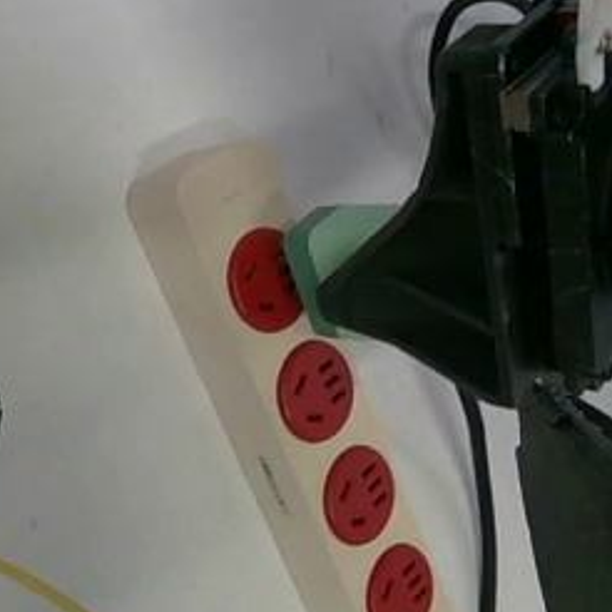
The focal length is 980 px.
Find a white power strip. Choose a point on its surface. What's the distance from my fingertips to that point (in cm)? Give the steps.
Where the fingertips would meet: at (253, 398), depth: about 14.9 cm
White power strip: at (210, 215), depth: about 32.7 cm
Ahead = object depth - fingertip depth = 32.7 - 14.9 = 17.8 cm
Right of the fingertips: about -2.2 cm
Down from the fingertips: about -4.0 cm
Distance = sqrt(ahead^2 + right^2 + down^2) = sqrt(17.8^2 + (-2.2)^2 + (-4.0)^2) = 18.4 cm
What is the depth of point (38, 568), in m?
0.307
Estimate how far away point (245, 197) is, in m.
0.338
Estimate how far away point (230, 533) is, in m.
0.359
